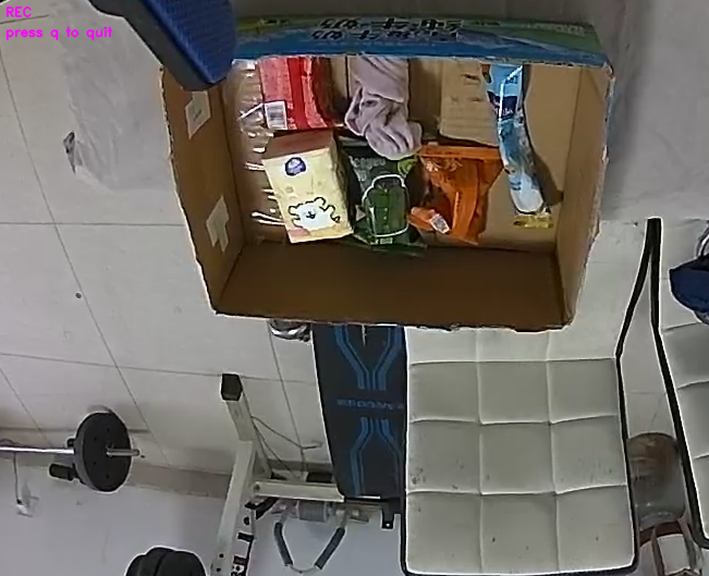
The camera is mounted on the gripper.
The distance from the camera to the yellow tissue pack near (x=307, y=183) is 57.2cm.
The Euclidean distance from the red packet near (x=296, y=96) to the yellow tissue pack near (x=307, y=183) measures 7.7cm.
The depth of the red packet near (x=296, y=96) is 53.5cm.
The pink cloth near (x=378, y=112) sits 51.4cm from the camera.
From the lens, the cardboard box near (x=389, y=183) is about 57.0cm away.
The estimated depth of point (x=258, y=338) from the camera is 187.3cm.
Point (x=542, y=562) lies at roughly 96.4cm from the camera.
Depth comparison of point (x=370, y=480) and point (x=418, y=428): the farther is point (x=370, y=480).
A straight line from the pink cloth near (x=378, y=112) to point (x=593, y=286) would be 67.7cm long.
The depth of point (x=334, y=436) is 182.9cm.
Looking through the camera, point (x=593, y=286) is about 106.0cm away.
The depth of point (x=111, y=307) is 189.4cm.
